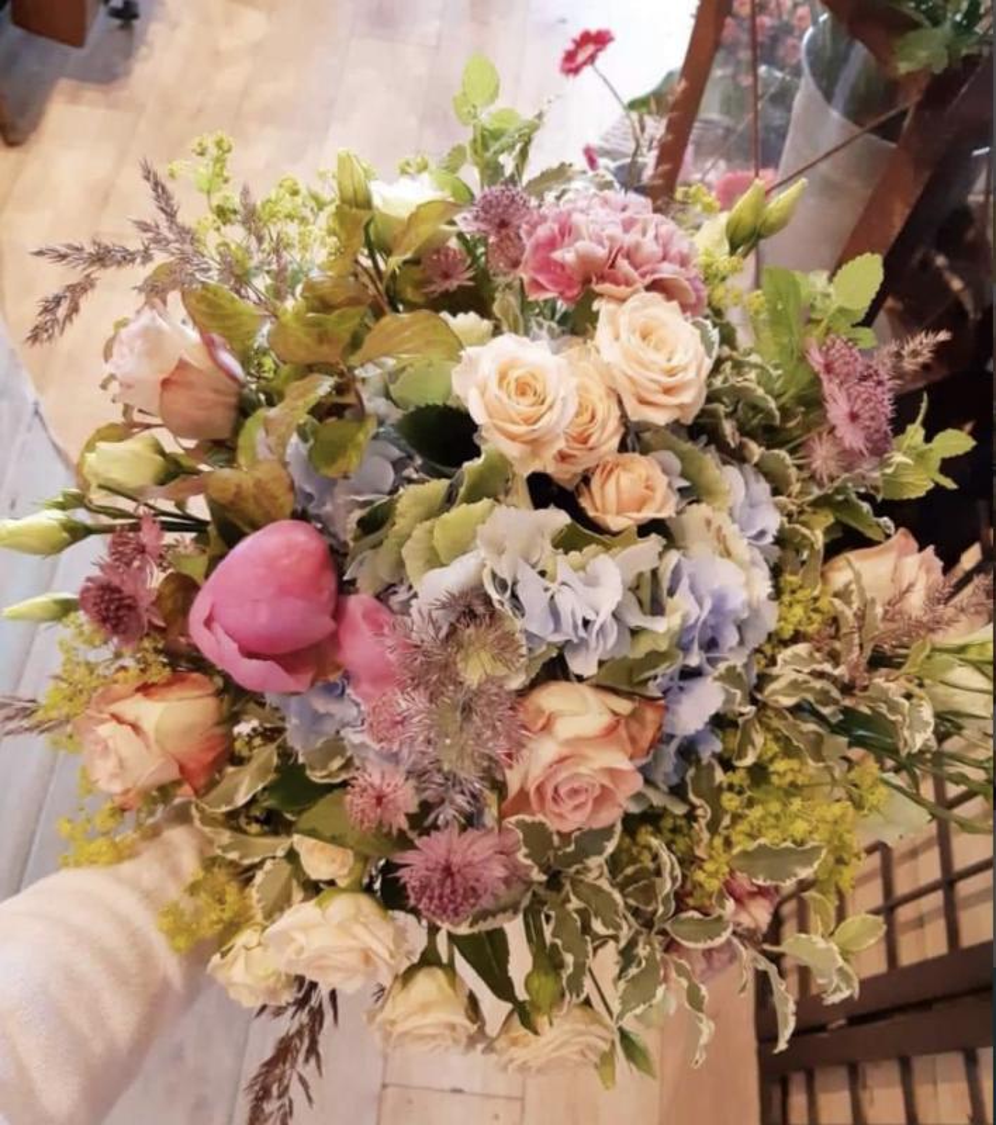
Operator: To grasp the peach rose at x=581, y=754, what opening width is needed? Don't use digits.
Robot: Five centimetres
Operator: Need depth of the cream rose at x=152, y=734 from the camera. Don't use digits.
Robot: Sixty centimetres
